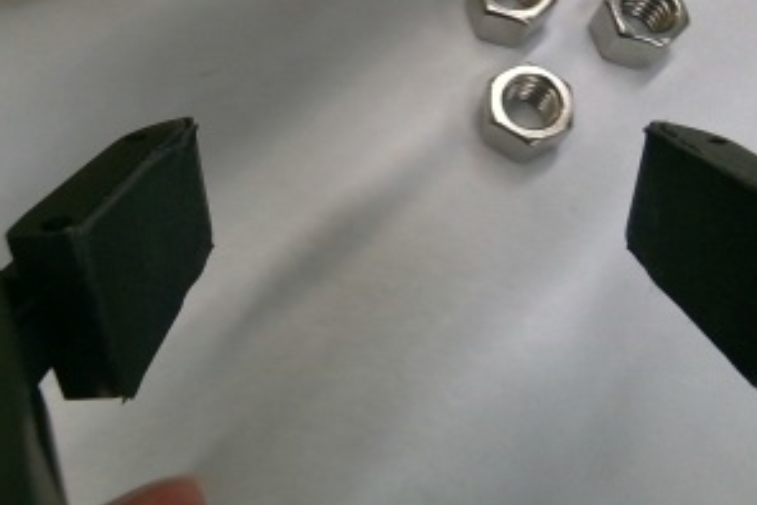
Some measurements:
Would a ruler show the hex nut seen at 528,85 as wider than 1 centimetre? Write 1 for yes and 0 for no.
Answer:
1
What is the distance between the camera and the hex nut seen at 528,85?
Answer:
Roughly 14.1 centimetres
